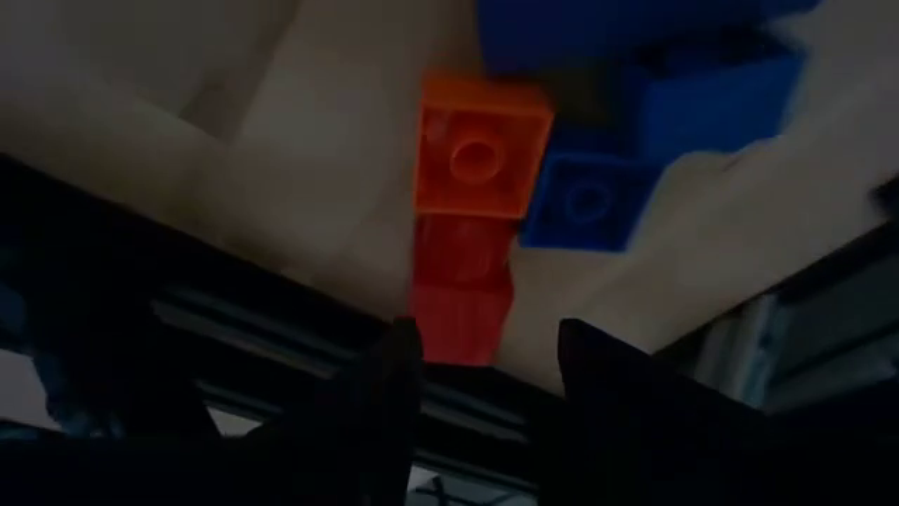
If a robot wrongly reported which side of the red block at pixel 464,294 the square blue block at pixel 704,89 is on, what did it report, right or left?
left
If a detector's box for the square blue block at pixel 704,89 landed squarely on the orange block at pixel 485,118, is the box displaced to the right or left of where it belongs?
left
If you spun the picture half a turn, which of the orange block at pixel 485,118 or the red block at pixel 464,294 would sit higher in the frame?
the red block
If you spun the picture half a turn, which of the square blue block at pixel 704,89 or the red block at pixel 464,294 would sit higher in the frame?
the red block
